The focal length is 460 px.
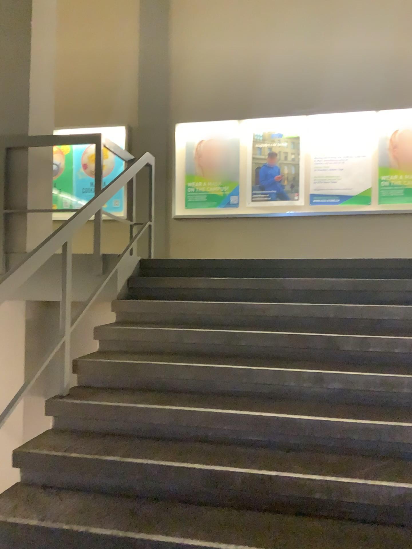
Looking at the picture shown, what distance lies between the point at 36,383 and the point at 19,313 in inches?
21.9

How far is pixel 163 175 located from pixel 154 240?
1.88 ft

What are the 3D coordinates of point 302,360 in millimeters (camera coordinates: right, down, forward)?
(555, 523, 2607)

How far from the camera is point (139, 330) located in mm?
3111

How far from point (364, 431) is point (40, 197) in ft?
9.53

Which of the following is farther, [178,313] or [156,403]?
[178,313]

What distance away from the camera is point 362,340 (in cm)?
271

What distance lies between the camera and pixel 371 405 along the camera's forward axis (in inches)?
89.4

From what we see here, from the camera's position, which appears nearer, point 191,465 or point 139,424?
point 191,465

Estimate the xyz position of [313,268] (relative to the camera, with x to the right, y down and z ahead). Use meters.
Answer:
(0.85, 0.00, 3.60)

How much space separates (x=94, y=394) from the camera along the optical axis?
8.44 feet

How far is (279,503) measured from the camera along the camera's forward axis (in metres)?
1.91

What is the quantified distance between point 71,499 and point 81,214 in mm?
1551

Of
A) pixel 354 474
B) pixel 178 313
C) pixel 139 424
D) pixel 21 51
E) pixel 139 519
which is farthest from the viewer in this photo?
pixel 21 51

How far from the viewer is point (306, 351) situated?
2680 millimetres

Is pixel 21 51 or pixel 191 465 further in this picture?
pixel 21 51

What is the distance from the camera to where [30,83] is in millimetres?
3633

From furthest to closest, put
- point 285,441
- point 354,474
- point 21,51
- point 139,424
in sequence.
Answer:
point 21,51 → point 139,424 → point 285,441 → point 354,474

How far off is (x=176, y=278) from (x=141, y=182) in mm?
954

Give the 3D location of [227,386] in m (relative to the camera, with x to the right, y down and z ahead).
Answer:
(0.12, 0.64, 2.50)

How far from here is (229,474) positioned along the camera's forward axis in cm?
194

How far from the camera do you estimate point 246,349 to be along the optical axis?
2.75m

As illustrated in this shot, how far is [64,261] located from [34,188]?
77cm
